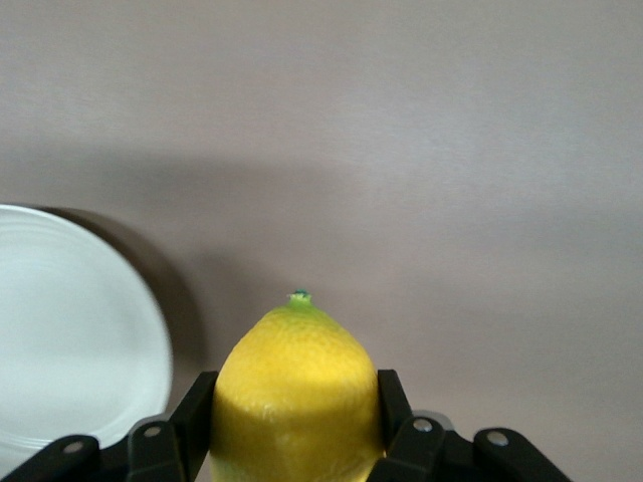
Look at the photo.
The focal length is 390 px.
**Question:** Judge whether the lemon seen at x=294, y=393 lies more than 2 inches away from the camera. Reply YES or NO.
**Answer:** YES

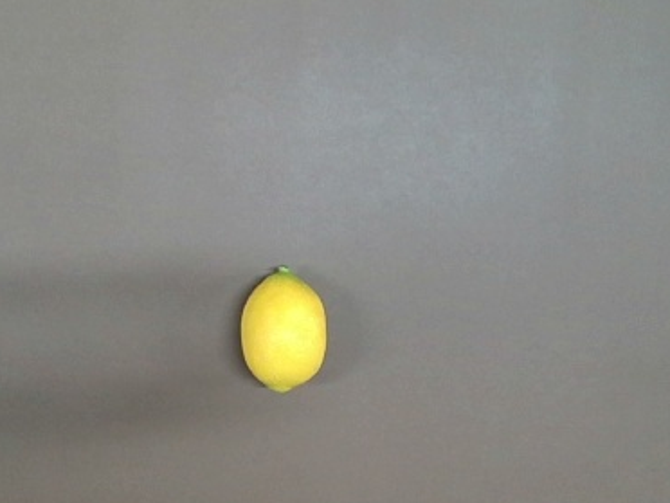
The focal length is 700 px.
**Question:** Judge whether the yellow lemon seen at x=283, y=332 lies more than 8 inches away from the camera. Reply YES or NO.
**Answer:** YES

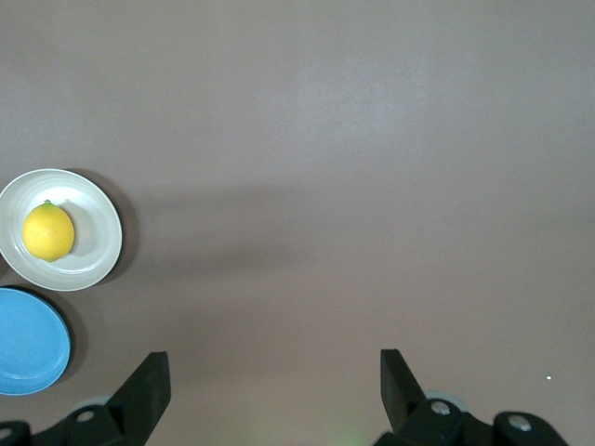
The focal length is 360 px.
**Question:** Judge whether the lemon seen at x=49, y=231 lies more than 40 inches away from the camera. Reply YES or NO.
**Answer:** NO

